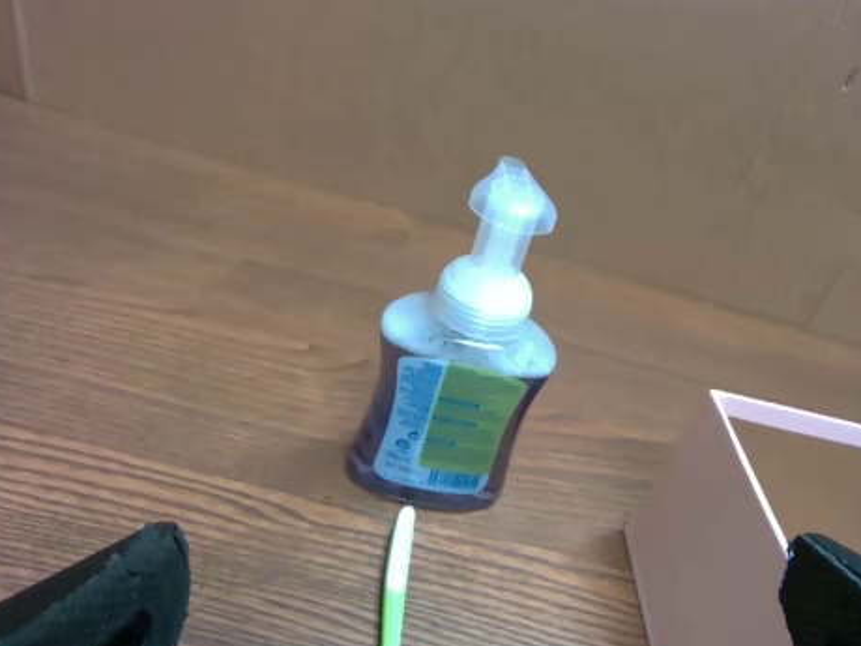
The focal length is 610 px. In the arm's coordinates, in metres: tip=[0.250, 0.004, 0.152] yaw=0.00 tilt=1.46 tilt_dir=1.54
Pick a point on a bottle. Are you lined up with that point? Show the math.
Bottle: pixel (465, 347)
Going straight down, the gripper lands: below the image
Offset right in the image ≈ 0.008 m
Offset up in the image ≈ 0.152 m
Image right, in the arm's axes = (cos(yaw), sin(yaw)) = (cos(0.00), sin(0.00)) = (1.000, 0.000)
Image up, in the arm's axes = (-sin(yaw), cos(yaw)) = (0.000, 1.000)
Move = offset right × image right + offset up × image up = 0.008 × (1.000, 0.000) + 0.152 × (0.000, 1.000) = (0.008, 0.152) m
Goal = tip + move = (0.250, 0.004) + (0.008, 0.152) = (0.258, 0.156) m
Length of the move = √(0.008² + 0.152²) = 0.152 m
Lined up (within 0.02 m)? 0.152 ≥ 0.02, so no
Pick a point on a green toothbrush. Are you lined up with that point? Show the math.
Green toothbrush: pixel (403, 530)
Going straight down, the gripper lands: below the image
Offset right in the image ≈ 0.005 m
Offset up in the image ≈ 0.128 m
Image right, in the arm's axes = (cos(yaw), sin(yaw)) = (cos(0.00), sin(0.00)) = (1.000, 0.000)
Image up, in the arm's axes = (-sin(yaw), cos(yaw)) = (0.000, 1.000)
Move = offset right × image right + offset up × image up = 0.005 × (1.000, 0.000) + 0.128 × (0.000, 1.000) = (0.005, 0.128) m
Goal = tip + move = (0.250, 0.004) + (0.005, 0.128) = (0.255, 0.132) m
Length of the move = √(0.005² + 0.128²) = 0.128 m
Lined up (within 0.02 m)? 0.128 ≥ 0.02, so no
